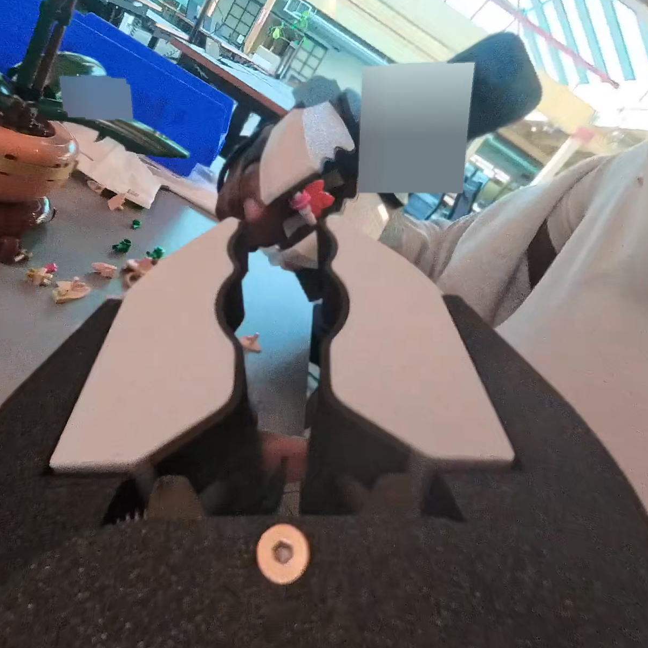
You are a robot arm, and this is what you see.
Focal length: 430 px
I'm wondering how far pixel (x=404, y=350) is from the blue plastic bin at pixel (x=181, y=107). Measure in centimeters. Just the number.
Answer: 49.7
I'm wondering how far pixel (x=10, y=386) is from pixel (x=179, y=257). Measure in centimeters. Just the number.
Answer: 14.1
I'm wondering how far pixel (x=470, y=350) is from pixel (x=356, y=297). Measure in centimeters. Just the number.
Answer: 2.5
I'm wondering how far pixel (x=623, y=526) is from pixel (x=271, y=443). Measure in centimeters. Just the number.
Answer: 20.5
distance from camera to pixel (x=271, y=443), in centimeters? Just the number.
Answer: 25.4
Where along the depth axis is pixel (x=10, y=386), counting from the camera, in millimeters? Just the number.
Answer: 188
